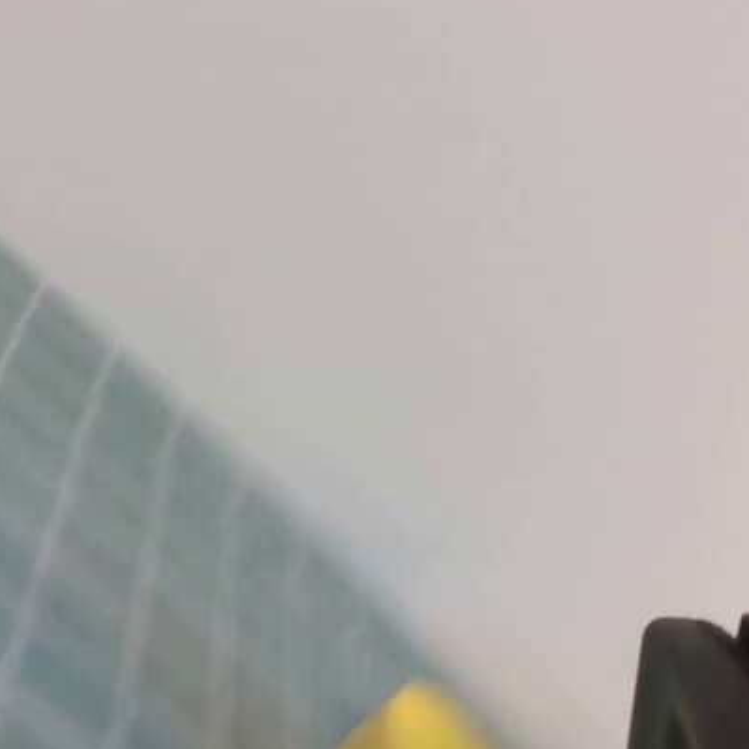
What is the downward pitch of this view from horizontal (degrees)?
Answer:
~13°
